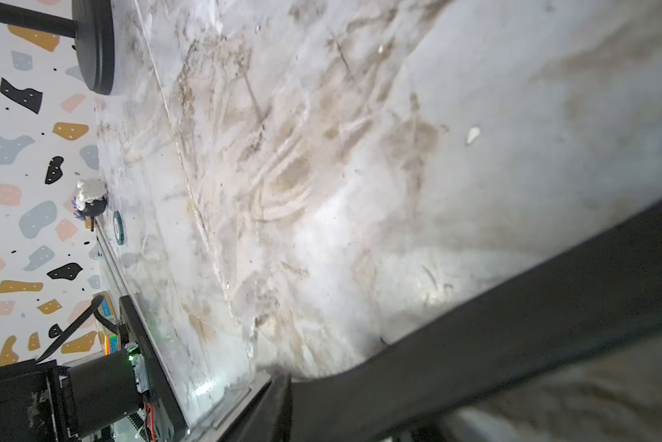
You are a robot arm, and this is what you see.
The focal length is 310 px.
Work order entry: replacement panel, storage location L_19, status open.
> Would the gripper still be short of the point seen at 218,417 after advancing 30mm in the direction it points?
No
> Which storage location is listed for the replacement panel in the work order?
L_19
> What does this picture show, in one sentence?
It shows a close, tilted view of a marble-look surface with black equipment at its edges and a colorful speckled pattern along the left side.
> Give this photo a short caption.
Marble-look surface with black equipment
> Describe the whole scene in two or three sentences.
A pale, marble-patterned surface with brown streaks fills most of the view, with a dark bar crossing the lower right. Along the left is a white backdrop with a terrazzo-like pattern of colored patches, next to a black round-based object at the top. Black equipment with wires and a small green light sits in the lower left corner.
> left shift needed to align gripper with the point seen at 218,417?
Yes
